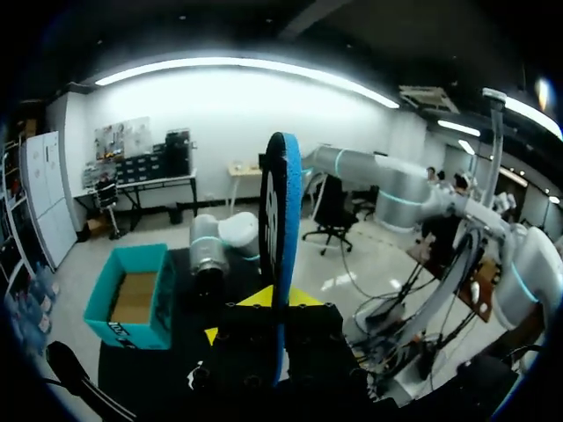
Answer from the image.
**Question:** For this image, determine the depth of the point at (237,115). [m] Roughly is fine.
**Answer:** 2.7 m.

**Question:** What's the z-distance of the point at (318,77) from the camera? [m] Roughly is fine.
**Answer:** 2.5 m.

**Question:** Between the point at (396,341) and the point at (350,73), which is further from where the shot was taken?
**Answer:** The point at (350,73).

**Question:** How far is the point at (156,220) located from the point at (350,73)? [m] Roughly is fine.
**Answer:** 4.4 m.

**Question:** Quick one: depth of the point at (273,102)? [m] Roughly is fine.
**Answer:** 2.7 m.

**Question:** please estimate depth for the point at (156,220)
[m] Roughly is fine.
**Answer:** 2.6 m.

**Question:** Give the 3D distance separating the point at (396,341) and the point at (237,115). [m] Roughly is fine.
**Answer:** 3.4 m.

